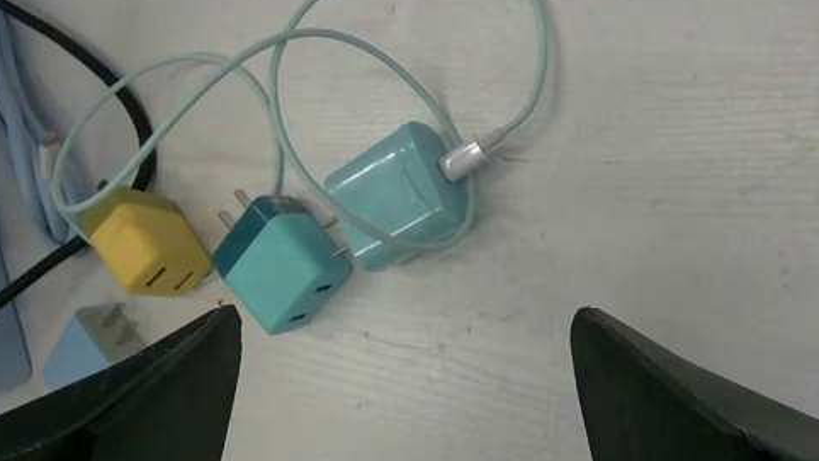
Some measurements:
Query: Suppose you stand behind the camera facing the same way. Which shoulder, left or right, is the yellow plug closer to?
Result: left
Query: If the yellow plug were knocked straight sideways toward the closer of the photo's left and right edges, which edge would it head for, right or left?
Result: left
